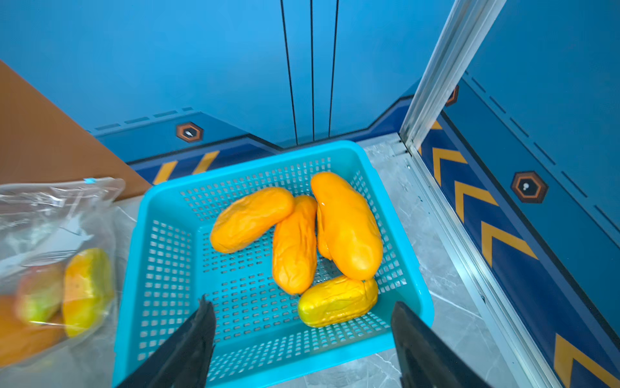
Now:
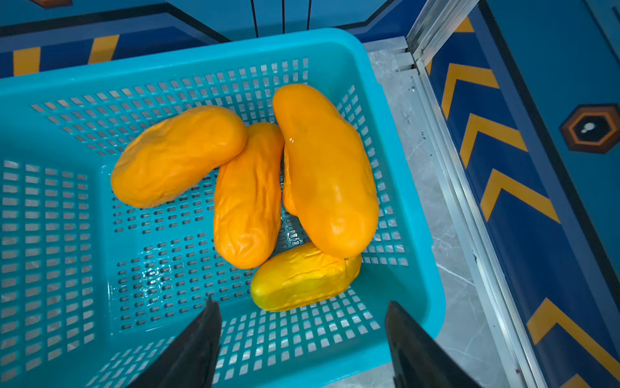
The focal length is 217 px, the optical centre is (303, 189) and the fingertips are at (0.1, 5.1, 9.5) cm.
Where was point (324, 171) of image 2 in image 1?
[344, 221]
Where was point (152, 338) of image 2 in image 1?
[225, 351]
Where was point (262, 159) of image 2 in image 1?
[303, 218]
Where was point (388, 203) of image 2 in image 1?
[388, 241]
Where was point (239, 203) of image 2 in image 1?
[290, 246]
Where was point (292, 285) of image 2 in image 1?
[327, 304]
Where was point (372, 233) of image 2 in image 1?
[379, 260]
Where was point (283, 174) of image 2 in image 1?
[317, 228]
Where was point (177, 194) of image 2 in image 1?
[247, 244]
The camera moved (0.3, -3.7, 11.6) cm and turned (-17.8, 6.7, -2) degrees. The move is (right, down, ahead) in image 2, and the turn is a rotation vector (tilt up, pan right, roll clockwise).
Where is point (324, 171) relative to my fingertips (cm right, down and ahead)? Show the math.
Match in image 1: (344, 221)
Lens distortion: small, but non-square pixels can throw off triangulation
Depth ≈ 17.8 cm
Right of the camera = (x - centre x) · depth / focal length = (324 - 303) · 17.8 / 217 = 1.7 cm
Down from the camera = (y - centre y) · depth / focal length = (171 - 189) · 17.8 / 217 = -1.5 cm
From the fingertips = (right, down, depth) - fingertips = (1.7, -1.5, 17.8) - (0.1, 5.1, 9.5) = (1.6, -6.6, 8.3) cm
Would the fingertips close on that exact spot? no
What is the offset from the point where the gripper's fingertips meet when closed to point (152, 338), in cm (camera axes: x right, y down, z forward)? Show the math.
Match in image 1: (225, 351)
Lens distortion: small
Without the rotation = (225, 351) rotated by (17.8, -6.7, 2) degrees = (206, 265)
Disparity in y = 265 - 338 = -73 px
Pixels from centre = 265 - 189 = 76 px
Depth = (focal length · move down - pixels from centre · move ahead) / disparity = (217 · (-3.7) - 76 · 11.6) / (-73) = (-802.9 - 881.6) / (-73) = -1684.5 / (-73) = 23.1 cm
Right of the camera ≈ -16.0 cm
Down from the camera ≈ 14.8 cm
From the fingertips = (right, down, depth) - fingertips = (-16.0, 14.8, 23.1) - (0.1, 5.1, 9.5) = (-16.1, 9.7, 13.6) cm
Would the fingertips close on that exact spot? no
